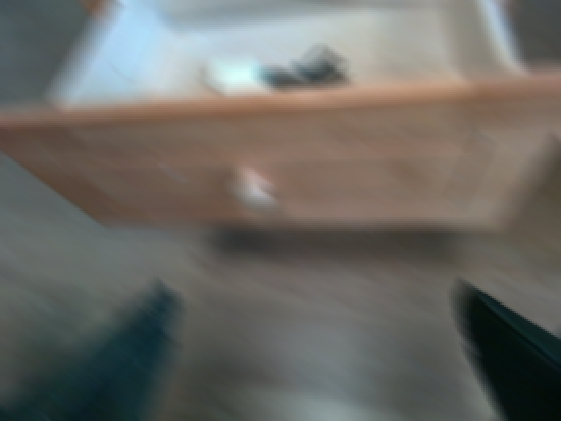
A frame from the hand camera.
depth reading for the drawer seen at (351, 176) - 24 cm
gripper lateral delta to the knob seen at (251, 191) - 3 cm left
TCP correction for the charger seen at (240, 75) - 5 cm left, then 2 cm up
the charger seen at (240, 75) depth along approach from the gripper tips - 29 cm
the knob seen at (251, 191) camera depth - 24 cm
